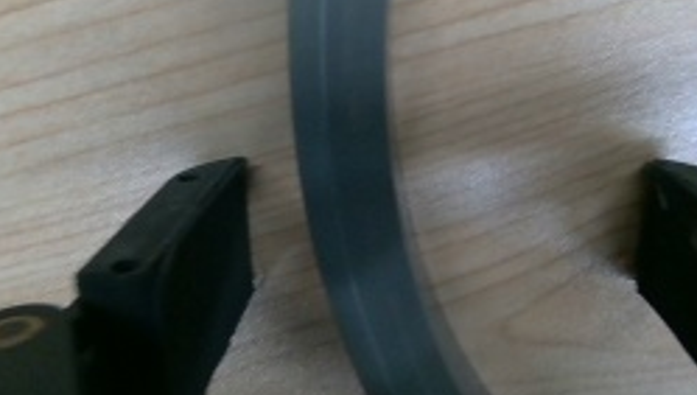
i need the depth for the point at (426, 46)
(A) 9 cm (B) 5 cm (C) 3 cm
(A) 9 cm
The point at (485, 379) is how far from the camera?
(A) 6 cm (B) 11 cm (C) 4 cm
(B) 11 cm
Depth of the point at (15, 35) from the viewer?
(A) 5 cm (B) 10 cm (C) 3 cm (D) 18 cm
(B) 10 cm
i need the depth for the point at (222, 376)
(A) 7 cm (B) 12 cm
(B) 12 cm
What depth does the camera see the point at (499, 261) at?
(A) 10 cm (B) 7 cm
(A) 10 cm
